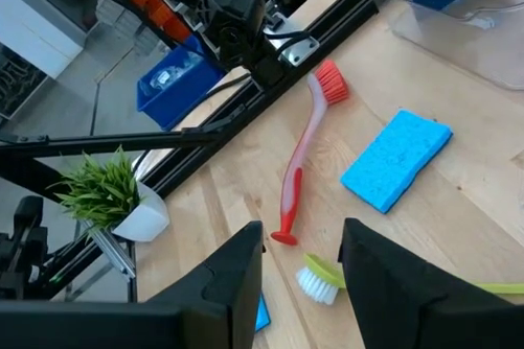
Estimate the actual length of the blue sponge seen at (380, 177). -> 102 mm
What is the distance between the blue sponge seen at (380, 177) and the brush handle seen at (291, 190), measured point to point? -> 101 mm
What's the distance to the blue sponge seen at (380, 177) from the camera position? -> 340 mm
